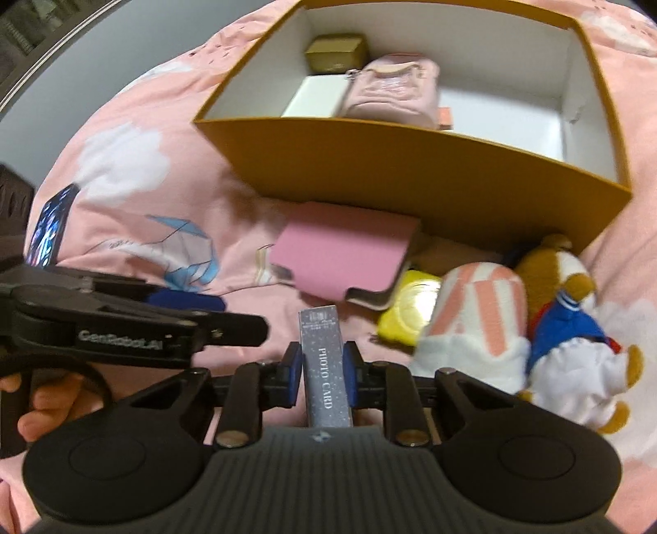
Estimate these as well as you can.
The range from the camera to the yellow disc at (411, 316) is 7.5 inches.
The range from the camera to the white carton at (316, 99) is 11.2 inches.
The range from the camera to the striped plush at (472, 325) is 5.2 inches.
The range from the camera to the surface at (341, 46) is 10.4 inches.
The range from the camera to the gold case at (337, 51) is 10.4 inches.
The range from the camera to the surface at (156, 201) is 9.4 inches.
